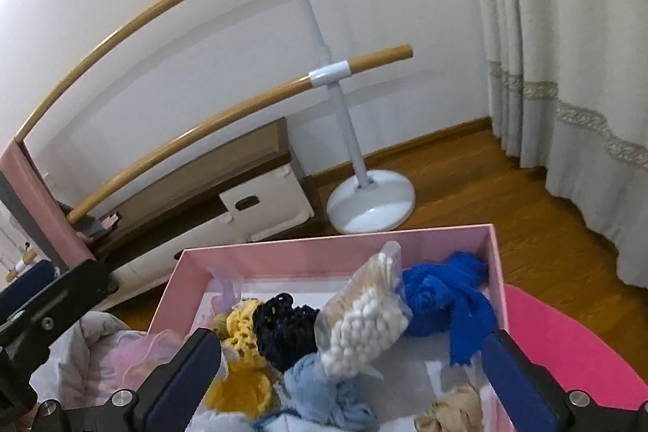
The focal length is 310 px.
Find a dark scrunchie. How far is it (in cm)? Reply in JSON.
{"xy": [284, 329], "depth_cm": 21.7}
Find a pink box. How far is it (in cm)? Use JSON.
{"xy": [317, 256], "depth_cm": 27.9}
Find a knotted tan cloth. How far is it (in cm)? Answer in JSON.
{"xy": [452, 420], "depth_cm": 15.5}
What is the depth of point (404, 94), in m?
1.531
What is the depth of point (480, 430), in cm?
17.2
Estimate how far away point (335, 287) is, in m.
0.289
